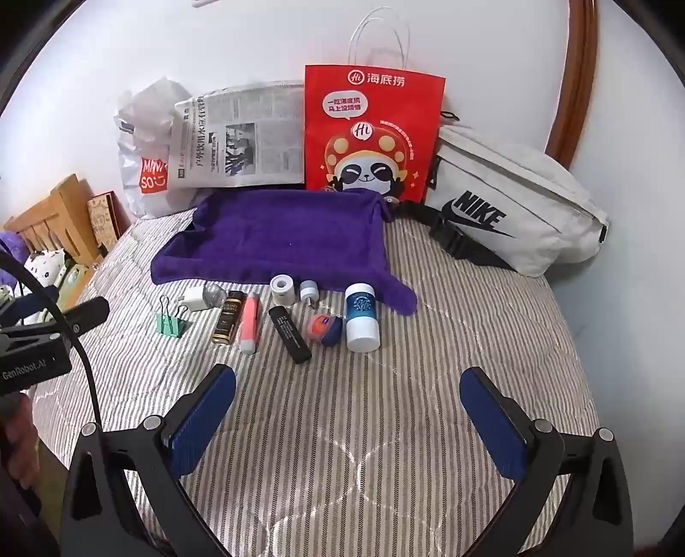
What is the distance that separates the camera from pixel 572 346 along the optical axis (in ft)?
0.98

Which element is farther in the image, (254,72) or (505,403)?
(254,72)

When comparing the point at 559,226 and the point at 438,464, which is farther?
the point at 559,226

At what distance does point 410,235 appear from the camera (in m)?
0.45

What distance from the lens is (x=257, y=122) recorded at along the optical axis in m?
0.39

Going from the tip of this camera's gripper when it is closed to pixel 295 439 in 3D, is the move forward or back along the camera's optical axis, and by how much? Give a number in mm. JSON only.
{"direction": "forward", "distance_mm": 93}

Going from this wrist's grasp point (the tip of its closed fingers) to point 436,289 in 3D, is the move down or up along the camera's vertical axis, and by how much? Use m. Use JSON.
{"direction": "up", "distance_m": 0.038}

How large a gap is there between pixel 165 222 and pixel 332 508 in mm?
590

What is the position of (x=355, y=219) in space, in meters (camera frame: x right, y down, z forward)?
(0.014, -0.127, 0.458)

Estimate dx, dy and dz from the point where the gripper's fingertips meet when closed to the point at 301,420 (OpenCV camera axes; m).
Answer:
(-0.048, 0.092, 0.107)

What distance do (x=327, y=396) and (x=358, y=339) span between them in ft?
0.23

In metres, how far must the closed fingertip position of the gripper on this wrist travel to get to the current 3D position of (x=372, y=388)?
0.15

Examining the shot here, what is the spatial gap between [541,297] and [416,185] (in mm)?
306

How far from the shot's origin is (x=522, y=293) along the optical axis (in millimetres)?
368

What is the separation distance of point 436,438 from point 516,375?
139mm

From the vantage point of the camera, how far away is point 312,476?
0.650ft

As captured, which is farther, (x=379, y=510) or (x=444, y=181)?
(x=444, y=181)

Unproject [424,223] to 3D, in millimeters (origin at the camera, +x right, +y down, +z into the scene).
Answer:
(144, -126, 472)

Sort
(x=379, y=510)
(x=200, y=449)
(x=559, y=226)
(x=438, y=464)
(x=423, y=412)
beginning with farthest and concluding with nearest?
(x=559, y=226), (x=423, y=412), (x=438, y=464), (x=379, y=510), (x=200, y=449)

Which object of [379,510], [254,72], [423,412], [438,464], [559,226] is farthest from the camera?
[254,72]

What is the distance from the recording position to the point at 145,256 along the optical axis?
0.39 metres

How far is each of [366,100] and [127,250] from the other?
54.1 cm

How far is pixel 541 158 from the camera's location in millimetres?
294

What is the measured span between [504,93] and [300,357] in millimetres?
647

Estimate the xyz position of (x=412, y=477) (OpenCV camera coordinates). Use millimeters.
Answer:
(61, 177, 200)

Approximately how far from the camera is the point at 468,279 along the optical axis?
38.1cm

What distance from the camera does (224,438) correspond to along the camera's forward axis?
21.4 cm
